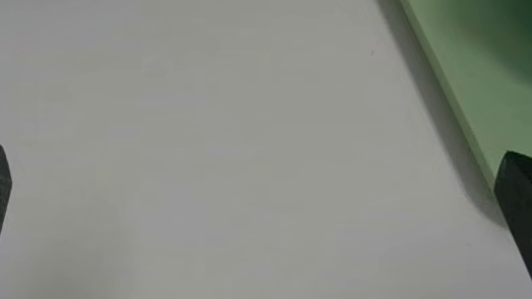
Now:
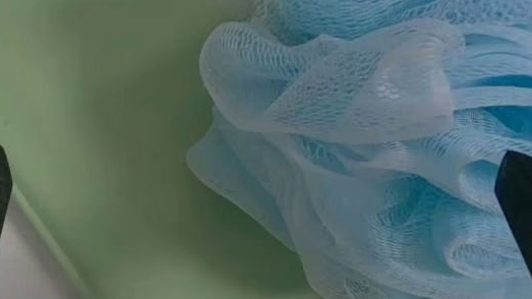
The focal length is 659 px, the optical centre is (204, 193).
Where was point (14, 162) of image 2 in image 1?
out of view
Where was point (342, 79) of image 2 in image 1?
out of view
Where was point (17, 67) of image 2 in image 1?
out of view
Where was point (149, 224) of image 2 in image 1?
[465, 22]
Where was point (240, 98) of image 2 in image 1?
out of view
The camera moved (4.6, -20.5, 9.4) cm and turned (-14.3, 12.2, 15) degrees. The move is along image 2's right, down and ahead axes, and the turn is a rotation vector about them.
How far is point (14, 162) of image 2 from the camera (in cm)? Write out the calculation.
In image 1: out of view, so can't triangulate
Depth ≈ 22.1 cm
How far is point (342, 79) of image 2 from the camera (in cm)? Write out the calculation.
In image 1: out of view, so can't triangulate
Depth ≈ 14.6 cm
